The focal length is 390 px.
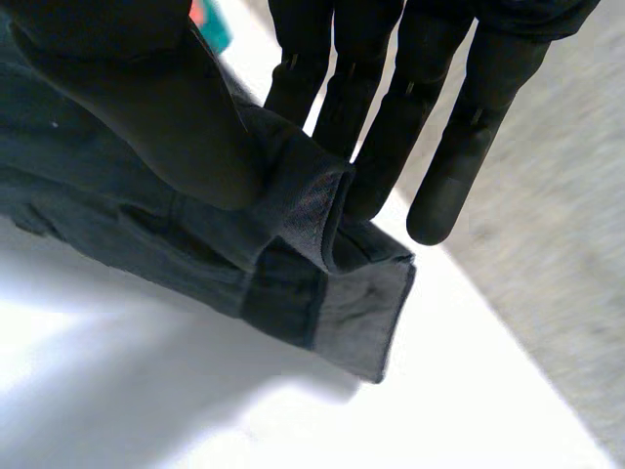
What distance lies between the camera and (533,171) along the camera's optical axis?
0.543 meters

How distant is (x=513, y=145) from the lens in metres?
0.553

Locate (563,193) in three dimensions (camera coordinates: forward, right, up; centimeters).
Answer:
(52.8, 35.3, 5.2)

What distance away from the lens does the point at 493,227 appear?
587 millimetres

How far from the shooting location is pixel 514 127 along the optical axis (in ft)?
1.800

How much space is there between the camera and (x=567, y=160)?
1.700 ft

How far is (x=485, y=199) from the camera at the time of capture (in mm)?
589

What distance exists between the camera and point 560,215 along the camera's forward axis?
534 mm

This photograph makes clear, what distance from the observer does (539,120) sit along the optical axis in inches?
20.78

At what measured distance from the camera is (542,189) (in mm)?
541
